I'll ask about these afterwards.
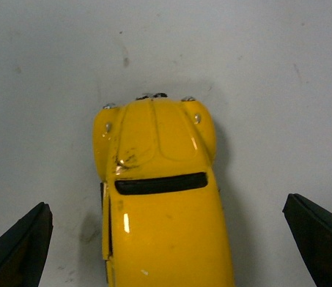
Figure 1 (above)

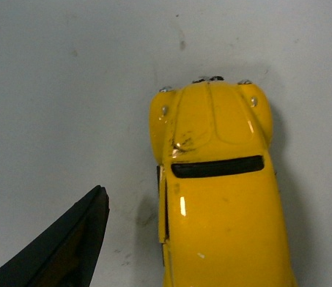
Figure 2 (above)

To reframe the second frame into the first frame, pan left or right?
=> Right
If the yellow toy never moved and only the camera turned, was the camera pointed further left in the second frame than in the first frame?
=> Yes
